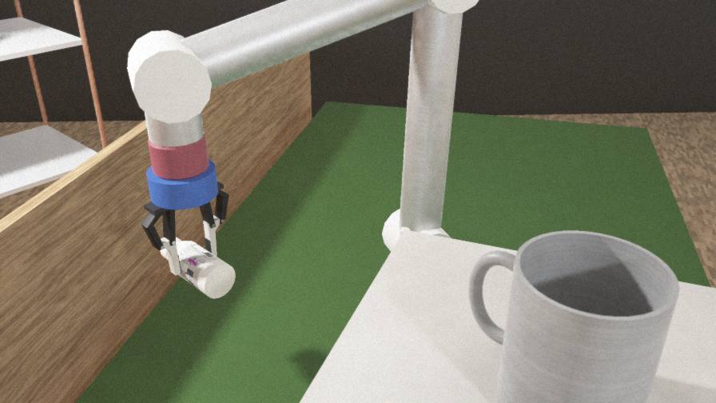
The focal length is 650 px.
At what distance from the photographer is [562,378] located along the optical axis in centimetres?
36.9

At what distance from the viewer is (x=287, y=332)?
3.214 ft

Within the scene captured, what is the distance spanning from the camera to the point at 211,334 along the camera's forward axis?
0.974m

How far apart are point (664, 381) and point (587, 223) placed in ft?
2.810

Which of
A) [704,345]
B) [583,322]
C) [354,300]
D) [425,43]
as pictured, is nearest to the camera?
[583,322]

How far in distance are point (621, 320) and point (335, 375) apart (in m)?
0.199

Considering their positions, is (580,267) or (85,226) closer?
(580,267)

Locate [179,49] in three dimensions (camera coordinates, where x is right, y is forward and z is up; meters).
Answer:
(-0.180, 0.656, 0.153)

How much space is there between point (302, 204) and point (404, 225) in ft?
1.551

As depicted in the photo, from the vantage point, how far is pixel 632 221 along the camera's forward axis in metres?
1.274

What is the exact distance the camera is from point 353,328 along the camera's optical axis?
0.498 meters

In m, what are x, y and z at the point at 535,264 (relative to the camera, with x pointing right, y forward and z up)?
(0.116, 0.423, -0.041)

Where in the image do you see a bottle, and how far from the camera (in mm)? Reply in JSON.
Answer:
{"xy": [204, 269], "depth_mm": 772}

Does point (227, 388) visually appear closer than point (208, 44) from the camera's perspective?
No

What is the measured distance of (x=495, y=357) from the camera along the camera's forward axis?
0.470 metres

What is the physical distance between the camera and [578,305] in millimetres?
445

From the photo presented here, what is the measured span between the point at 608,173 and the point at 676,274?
39.6 cm

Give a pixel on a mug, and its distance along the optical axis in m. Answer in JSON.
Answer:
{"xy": [574, 340], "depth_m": 0.355}

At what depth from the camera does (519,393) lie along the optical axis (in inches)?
15.65
